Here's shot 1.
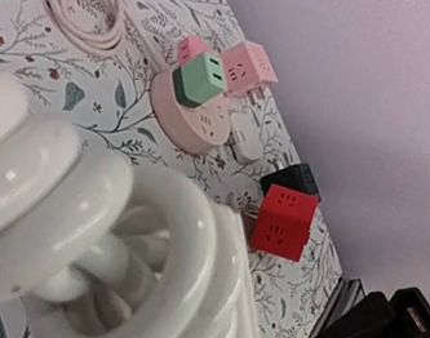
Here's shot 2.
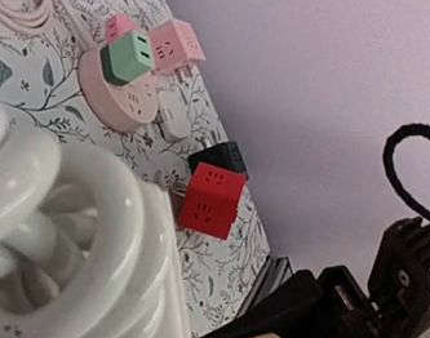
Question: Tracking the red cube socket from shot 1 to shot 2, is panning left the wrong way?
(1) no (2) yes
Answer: 1

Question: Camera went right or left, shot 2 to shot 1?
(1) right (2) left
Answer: 2

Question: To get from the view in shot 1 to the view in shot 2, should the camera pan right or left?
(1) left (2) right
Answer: 2

